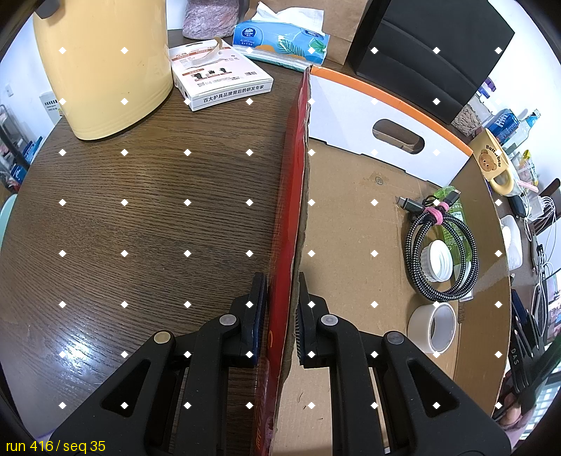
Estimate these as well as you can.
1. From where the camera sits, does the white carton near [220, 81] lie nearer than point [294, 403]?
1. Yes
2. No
2
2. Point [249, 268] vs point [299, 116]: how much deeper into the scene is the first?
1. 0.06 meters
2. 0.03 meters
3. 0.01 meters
2
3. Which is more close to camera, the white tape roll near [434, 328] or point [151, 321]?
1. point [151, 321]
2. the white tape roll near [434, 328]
1
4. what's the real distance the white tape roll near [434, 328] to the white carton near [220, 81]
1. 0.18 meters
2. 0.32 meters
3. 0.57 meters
2
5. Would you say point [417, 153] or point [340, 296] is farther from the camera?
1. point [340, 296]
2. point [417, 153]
2
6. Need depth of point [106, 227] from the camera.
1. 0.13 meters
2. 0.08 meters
1
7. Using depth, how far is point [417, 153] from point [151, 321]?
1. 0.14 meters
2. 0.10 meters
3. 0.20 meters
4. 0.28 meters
4
